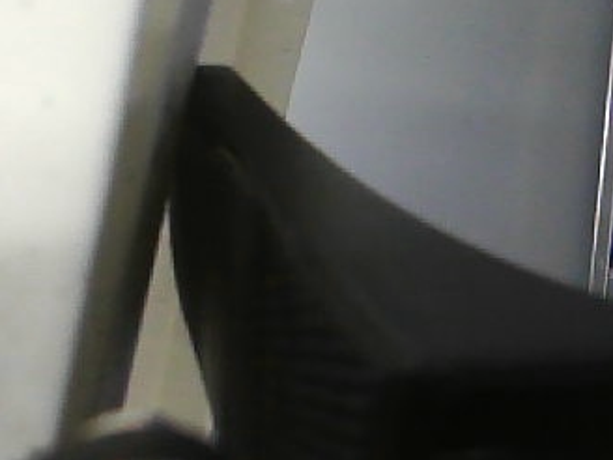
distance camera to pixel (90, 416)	3.7 inches.
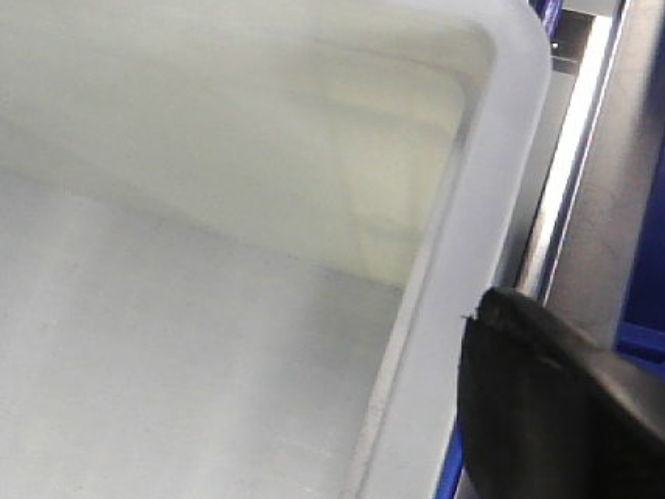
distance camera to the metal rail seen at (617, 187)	15.0 inches.
